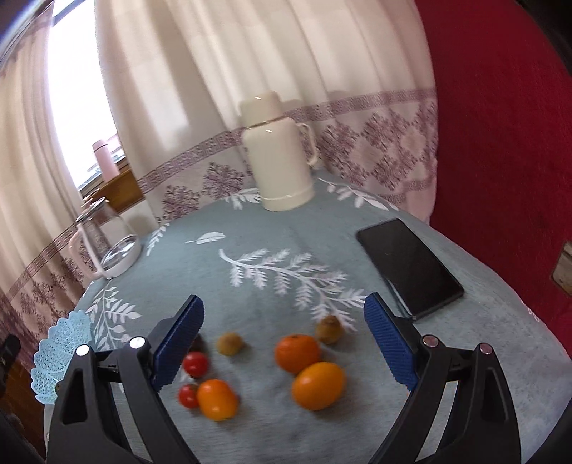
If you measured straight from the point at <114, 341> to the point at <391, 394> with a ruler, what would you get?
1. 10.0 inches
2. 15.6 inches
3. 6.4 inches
2
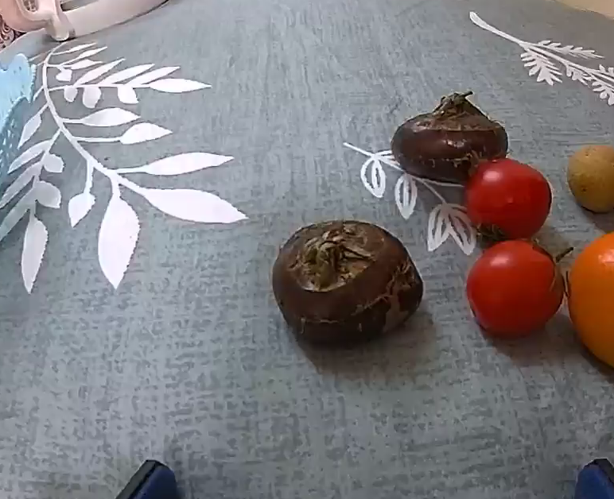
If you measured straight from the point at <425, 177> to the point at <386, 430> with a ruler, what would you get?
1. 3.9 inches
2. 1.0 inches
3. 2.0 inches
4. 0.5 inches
1
